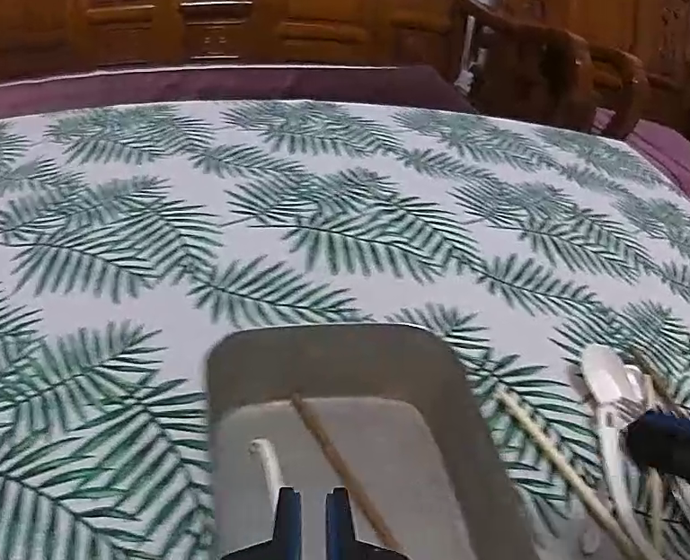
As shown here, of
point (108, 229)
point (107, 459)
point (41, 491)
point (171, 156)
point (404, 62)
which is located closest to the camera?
point (41, 491)

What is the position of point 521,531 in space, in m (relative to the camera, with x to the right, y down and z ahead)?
(0.073, 0.099, 0.198)

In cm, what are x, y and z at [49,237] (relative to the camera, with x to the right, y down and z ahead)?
(-23.2, -4.1, 39.5)

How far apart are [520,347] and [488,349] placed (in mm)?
26

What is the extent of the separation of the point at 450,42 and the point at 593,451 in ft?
4.047

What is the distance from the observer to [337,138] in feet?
1.949

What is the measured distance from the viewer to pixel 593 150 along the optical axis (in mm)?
740

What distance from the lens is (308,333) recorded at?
0.268m

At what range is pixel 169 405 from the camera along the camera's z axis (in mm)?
282

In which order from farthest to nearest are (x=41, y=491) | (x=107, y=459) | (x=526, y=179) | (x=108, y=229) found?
(x=526, y=179) → (x=108, y=229) → (x=107, y=459) → (x=41, y=491)

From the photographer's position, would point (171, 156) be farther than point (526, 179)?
No

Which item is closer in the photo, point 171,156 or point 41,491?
point 41,491

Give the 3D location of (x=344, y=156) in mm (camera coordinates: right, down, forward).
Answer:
(0, -127, 559)

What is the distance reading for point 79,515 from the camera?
22.1 centimetres

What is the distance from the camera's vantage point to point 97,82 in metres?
1.057

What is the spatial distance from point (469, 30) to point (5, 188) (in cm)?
118.8

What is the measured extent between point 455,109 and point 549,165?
1.703 ft

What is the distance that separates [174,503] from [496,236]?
0.354 metres

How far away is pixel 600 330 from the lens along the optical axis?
0.393 meters

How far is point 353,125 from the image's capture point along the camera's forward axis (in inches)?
25.38

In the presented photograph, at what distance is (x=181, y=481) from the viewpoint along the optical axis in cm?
24.6

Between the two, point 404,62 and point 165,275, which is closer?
point 165,275

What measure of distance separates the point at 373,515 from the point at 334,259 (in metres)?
0.211
